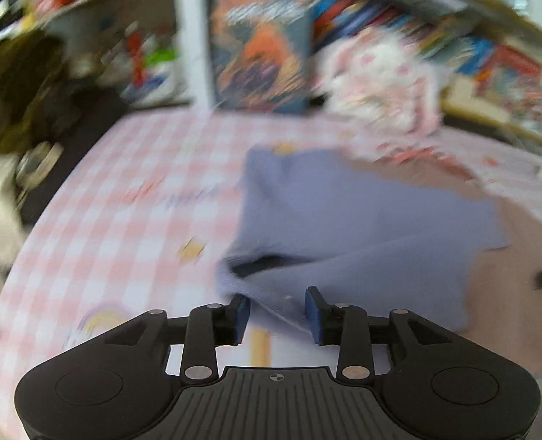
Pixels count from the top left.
* **point (392, 20) z-depth:** 0.390 m.
* **nearer of point (497, 202) and the purple sleeve near (349, 226):** The purple sleeve near (349, 226).
* **greater camera distance (point (277, 126), point (481, 215)):** Point (277, 126).
